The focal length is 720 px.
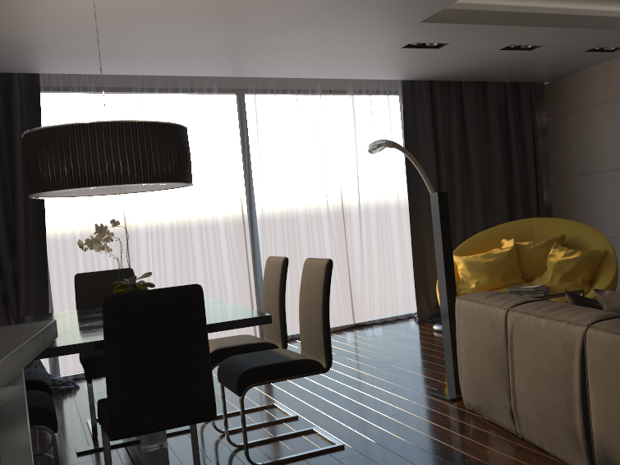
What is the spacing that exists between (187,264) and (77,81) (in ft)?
6.05

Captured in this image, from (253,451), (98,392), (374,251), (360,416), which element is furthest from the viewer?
(374,251)

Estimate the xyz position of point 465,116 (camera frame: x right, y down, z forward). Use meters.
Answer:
(1.70, -1.27, 7.79)

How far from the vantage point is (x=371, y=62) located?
20.8 feet

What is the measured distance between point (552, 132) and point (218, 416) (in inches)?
215

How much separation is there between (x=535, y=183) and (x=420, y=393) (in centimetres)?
446

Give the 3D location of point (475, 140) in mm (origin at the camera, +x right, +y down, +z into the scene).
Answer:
(1818, -1004, 7790)

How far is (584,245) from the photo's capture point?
601 centimetres

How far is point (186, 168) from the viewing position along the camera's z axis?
3.78 meters

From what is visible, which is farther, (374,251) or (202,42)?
(374,251)

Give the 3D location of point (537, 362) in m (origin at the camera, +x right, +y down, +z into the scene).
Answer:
(1.00, 0.58, 3.12)

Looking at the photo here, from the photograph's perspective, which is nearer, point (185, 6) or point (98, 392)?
point (185, 6)

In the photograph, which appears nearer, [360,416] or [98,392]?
[360,416]

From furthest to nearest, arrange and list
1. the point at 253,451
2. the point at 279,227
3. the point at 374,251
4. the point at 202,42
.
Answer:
the point at 374,251
the point at 279,227
the point at 202,42
the point at 253,451

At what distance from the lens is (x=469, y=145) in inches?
307

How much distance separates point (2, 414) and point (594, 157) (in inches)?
273

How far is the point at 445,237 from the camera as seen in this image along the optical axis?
173 inches

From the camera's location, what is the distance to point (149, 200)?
668 centimetres

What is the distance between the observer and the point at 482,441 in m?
3.51

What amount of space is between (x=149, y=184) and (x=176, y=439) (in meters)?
1.55

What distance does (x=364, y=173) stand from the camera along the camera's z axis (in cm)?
762

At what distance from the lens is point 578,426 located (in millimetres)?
2825

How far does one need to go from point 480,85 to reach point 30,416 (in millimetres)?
6197
